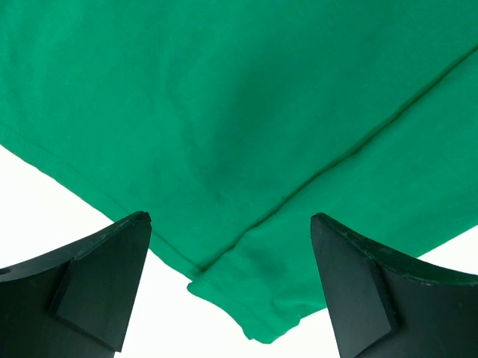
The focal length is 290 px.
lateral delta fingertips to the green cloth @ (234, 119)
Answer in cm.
Right: 0.2 centimetres.
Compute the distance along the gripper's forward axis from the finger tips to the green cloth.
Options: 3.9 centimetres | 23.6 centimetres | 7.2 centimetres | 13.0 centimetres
7.2 centimetres
